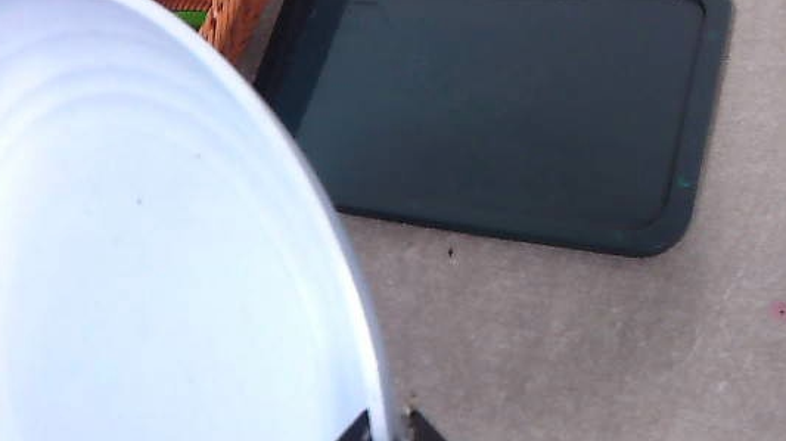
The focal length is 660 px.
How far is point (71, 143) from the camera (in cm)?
16.7
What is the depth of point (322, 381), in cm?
14.6
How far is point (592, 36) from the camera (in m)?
0.371
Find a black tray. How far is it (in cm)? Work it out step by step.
Location: (496, 111)
Opposite edges: (261, 59), (711, 123)
Apparent size = √((711 − 261)² + (123 − 59)²) = 455 px
Real size ≈ 27.3 cm
Distance from the camera = focal length × real size / apparent size = 660 × 27.3 / 455 = 39.6 cm
